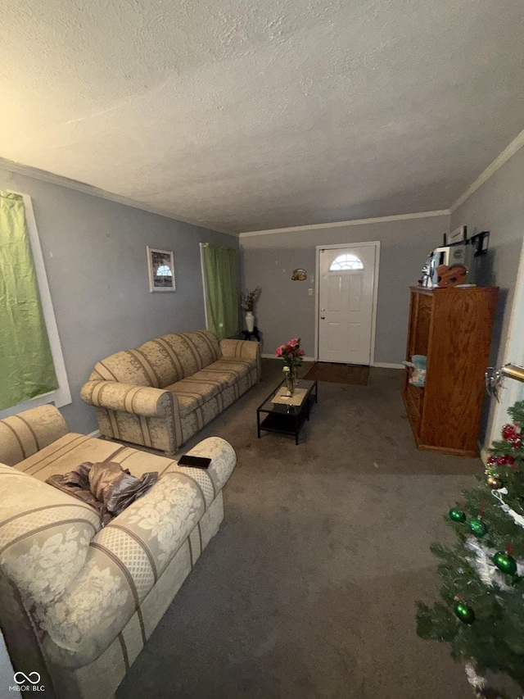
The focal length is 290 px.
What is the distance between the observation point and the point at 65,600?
2.65ft

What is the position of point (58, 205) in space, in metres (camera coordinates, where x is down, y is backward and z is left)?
(-1.19, -2.36, 1.68)

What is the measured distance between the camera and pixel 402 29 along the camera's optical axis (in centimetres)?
102

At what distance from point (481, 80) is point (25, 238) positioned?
2861 millimetres

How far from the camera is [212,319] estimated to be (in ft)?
14.3

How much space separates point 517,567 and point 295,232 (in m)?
4.70

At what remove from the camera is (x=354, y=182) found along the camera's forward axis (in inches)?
104

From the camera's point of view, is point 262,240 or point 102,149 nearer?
point 102,149

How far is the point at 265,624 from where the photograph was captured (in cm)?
124

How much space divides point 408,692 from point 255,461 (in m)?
1.49

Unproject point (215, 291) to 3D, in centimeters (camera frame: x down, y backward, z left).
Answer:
(-89, -435, 71)

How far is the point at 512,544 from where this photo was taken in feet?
2.46

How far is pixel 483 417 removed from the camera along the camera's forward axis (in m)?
2.35

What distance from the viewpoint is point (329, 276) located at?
4.69 meters

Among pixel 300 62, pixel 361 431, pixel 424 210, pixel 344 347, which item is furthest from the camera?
pixel 344 347

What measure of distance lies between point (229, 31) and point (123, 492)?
6.00ft

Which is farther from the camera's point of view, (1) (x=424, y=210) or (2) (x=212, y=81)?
(1) (x=424, y=210)

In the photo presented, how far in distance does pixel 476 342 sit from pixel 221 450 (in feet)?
6.69

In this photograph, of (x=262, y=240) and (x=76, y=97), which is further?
(x=262, y=240)

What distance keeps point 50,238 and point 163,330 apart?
1.48 m

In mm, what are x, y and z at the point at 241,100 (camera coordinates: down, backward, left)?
(-1211, -1387, 102)

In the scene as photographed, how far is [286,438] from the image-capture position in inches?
106

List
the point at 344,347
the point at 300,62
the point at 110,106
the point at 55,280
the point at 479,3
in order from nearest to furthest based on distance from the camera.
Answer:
the point at 479,3
the point at 300,62
the point at 110,106
the point at 55,280
the point at 344,347
